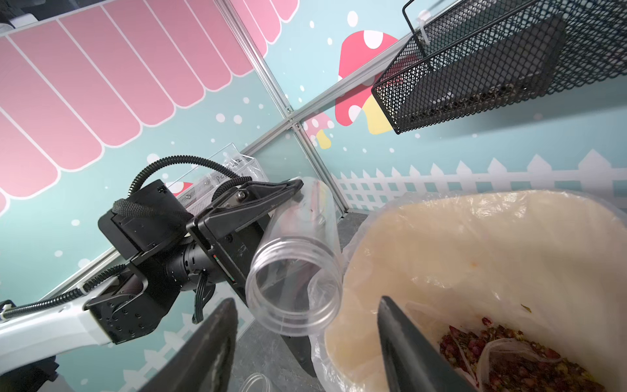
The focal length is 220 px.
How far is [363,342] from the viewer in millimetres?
208

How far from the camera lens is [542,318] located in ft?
0.845

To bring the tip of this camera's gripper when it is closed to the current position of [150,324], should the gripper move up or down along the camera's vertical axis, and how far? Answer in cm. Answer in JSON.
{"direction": "down", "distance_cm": 8.3}

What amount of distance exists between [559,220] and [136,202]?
0.397m

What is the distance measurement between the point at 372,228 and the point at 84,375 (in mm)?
840

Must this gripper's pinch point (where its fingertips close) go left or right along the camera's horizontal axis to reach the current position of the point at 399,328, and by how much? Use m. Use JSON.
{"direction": "right", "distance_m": 0.033}

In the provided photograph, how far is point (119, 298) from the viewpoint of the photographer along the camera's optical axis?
0.741 ft

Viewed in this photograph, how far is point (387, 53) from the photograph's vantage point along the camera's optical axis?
1.448 ft

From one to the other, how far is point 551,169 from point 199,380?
0.579m

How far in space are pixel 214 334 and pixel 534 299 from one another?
0.350m

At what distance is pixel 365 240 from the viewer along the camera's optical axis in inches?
11.20

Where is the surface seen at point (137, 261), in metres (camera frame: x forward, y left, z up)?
(0.212, 0.166, -0.065)

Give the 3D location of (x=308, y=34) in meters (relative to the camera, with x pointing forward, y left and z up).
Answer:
(0.588, 0.000, 0.389)

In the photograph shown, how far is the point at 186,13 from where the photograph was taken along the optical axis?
684 millimetres

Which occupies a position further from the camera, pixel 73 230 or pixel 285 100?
pixel 285 100

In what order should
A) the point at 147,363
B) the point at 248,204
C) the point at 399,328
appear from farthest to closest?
1. the point at 147,363
2. the point at 248,204
3. the point at 399,328

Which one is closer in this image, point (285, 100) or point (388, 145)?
point (388, 145)

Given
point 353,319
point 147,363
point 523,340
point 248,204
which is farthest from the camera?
point 147,363

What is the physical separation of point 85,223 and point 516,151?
100.7 cm

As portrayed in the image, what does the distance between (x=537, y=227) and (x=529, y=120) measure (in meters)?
0.261

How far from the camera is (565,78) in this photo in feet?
0.660

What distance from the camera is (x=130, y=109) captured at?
0.621m

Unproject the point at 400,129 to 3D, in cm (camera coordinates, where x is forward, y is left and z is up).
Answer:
(34.5, -14.4, 8.8)

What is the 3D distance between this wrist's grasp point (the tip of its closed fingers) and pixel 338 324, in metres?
0.140

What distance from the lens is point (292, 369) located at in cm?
50.5

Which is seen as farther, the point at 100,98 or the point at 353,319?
the point at 100,98

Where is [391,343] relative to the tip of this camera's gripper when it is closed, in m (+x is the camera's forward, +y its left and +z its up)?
(-0.016, -0.029, -0.001)
